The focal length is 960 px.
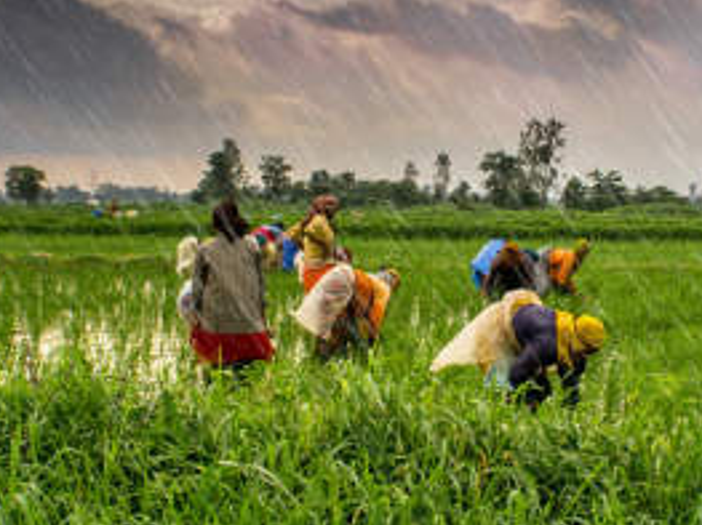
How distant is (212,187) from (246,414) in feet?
193

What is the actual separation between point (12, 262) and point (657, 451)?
2394 cm

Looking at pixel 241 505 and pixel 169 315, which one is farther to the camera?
pixel 169 315

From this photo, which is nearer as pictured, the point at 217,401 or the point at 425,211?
the point at 217,401

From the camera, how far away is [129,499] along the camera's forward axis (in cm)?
504

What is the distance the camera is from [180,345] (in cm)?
1106

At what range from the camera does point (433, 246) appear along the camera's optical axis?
32.9 metres

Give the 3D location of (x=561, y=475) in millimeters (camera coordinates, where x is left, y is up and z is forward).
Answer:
(-1030, -1010, 4622)

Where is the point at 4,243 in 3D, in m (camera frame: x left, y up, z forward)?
(11.95, 0.85, 36.56)

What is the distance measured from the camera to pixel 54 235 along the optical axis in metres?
42.1

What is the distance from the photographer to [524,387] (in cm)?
562

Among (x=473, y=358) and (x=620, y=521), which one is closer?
(x=620, y=521)

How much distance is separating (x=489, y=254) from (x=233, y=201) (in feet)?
23.9

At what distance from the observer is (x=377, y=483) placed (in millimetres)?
4585

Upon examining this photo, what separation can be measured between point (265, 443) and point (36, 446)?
114cm

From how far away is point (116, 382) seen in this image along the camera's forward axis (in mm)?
5645

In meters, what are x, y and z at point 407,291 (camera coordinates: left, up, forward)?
(-1.09, -0.49, 17.16)

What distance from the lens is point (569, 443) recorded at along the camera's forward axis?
4766mm

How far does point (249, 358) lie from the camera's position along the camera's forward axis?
25.3 ft

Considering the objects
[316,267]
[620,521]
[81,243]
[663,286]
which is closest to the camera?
[620,521]

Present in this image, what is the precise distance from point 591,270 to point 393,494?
18.7m

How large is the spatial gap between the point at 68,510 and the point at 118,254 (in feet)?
83.4

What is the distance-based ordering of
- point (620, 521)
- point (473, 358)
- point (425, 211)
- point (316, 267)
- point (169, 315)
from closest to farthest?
1. point (620, 521)
2. point (473, 358)
3. point (316, 267)
4. point (169, 315)
5. point (425, 211)
